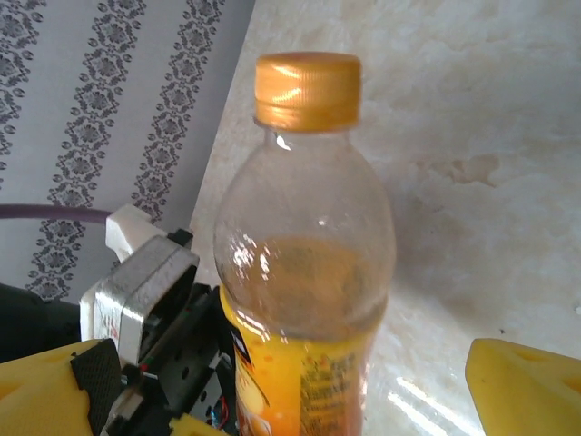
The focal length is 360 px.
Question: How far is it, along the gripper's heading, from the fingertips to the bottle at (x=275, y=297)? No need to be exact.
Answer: 3 cm.

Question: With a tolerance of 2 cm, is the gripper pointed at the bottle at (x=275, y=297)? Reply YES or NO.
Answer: YES

